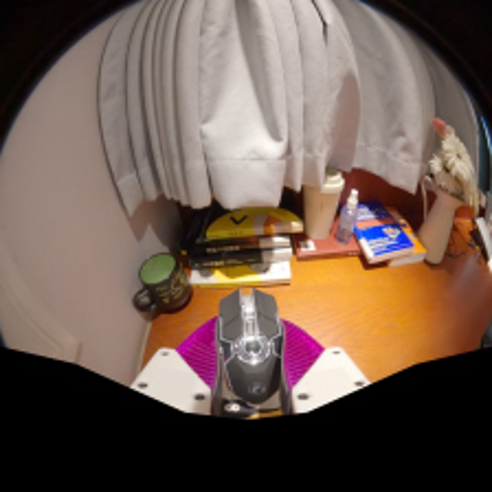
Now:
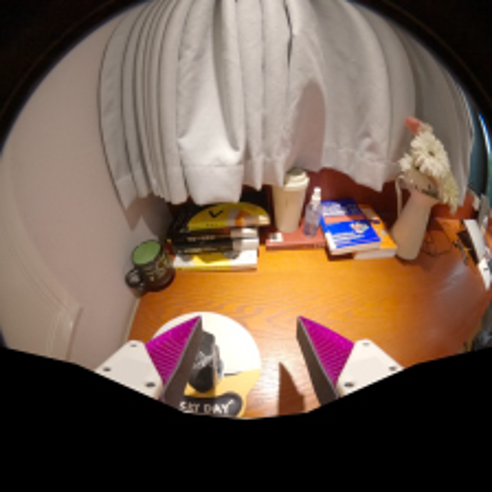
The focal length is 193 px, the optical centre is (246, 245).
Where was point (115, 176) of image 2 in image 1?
[116, 175]
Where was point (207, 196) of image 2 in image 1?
[240, 198]
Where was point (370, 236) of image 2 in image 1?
[403, 241]
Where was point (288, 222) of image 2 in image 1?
[321, 229]
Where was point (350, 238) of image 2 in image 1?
[385, 244]
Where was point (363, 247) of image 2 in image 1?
[398, 253]
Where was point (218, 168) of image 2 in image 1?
[255, 162]
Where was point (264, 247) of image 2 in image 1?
[295, 257]
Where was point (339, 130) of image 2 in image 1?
[368, 128]
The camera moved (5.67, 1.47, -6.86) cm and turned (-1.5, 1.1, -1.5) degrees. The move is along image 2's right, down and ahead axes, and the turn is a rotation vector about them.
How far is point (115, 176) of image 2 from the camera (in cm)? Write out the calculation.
Same point in image 1: (116, 175)
Lens distortion: too large to triangulate
Estimated depth ≈ 31.6 cm
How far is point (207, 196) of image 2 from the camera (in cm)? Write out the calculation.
Same point in image 1: (240, 198)
Lens distortion: small
With the camera's turn undone = (240, 198) rotated by (1.5, -1.1, 1.5) degrees = (238, 192)
Shift in x = 238 - 207 = 31 px
Pixels from centre = 238 - 246 = -8 px
Depth = (focal length × move right - pixels from centre × move ahead) / shift = (193 × 5.67 - (-8) × (-6.86)) / 31 = (1094.31 - 54.88) / 31 = 1039.43 / 31 = 33.5 cm
